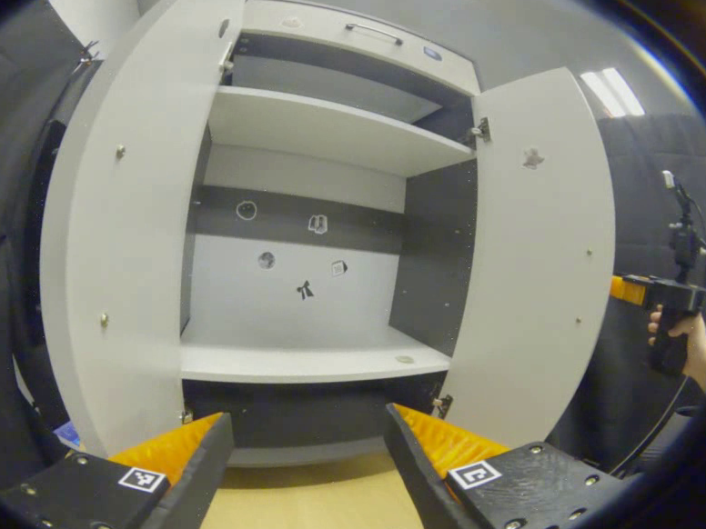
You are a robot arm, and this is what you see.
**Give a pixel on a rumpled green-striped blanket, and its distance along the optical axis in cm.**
I don't see a rumpled green-striped blanket.

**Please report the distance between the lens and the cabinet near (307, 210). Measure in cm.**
It's roughly 65.3 cm from the lens.

